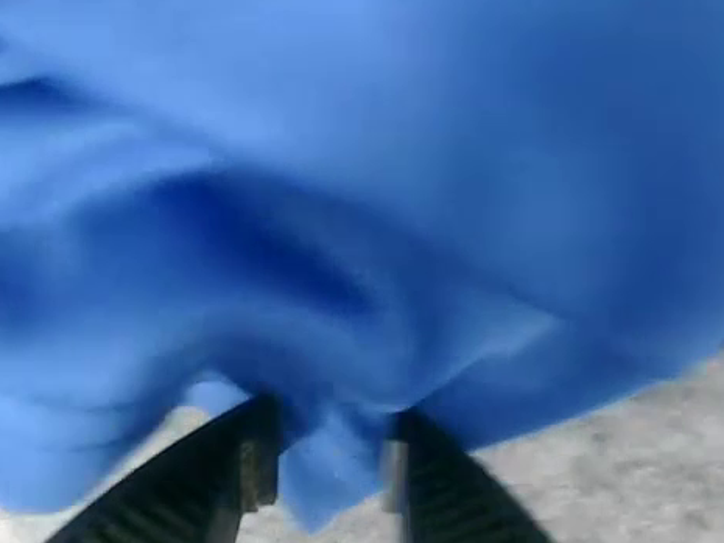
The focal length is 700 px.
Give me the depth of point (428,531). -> 93 millimeters
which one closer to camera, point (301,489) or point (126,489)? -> Point (126,489)
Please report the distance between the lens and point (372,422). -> 117 millimeters
